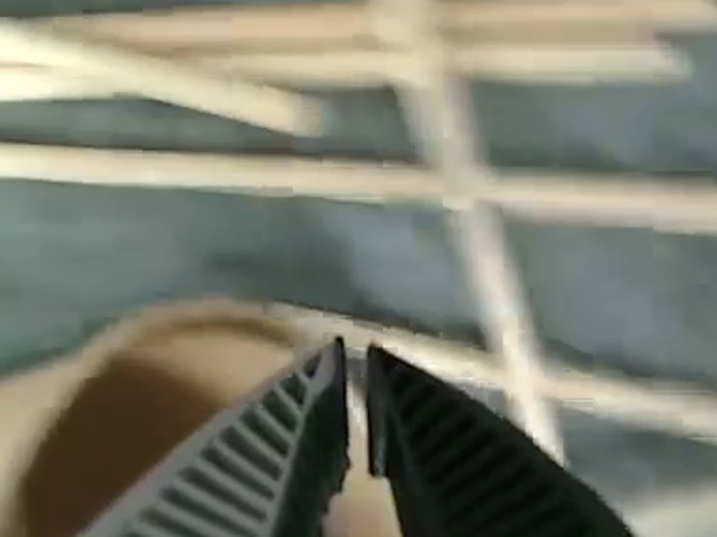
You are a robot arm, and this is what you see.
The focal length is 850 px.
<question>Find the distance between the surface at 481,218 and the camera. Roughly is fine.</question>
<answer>6in</answer>
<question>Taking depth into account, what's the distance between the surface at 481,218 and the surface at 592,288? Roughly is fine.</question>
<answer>1in</answer>
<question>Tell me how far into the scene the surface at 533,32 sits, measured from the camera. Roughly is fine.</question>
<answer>5in</answer>
